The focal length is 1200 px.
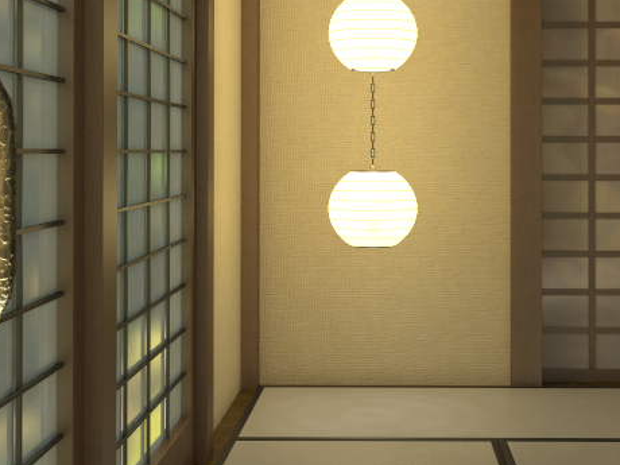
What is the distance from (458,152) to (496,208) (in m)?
0.31

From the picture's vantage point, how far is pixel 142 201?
341cm

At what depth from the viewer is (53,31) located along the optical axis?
2.49 metres

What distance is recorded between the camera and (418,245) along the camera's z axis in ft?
18.1

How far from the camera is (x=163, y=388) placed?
378 centimetres

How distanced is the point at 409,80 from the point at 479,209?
68 centimetres

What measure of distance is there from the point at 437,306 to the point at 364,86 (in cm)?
107

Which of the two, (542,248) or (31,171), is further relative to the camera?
(542,248)

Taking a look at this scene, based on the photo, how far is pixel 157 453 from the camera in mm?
3634

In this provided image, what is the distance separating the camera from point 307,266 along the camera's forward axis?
5.57m

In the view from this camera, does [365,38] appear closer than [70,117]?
No

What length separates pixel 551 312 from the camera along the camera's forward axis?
5.64 metres

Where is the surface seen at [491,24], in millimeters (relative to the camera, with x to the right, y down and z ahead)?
(838, -959, 5439)

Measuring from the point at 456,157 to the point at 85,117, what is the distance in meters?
3.09

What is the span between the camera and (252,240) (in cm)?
548

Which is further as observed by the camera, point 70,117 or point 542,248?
point 542,248

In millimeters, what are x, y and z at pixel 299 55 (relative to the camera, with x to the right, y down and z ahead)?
(-47, -819, 5509)

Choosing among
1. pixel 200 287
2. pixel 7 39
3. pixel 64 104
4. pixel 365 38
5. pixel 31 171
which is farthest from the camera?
pixel 365 38

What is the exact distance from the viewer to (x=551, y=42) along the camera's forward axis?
5.55 meters

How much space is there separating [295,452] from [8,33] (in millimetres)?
2471

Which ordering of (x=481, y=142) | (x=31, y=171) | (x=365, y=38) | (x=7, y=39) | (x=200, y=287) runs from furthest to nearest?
(x=481, y=142), (x=365, y=38), (x=200, y=287), (x=31, y=171), (x=7, y=39)

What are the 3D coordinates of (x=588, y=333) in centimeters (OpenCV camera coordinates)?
(131, 48, 563)

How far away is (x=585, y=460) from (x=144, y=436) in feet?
5.21
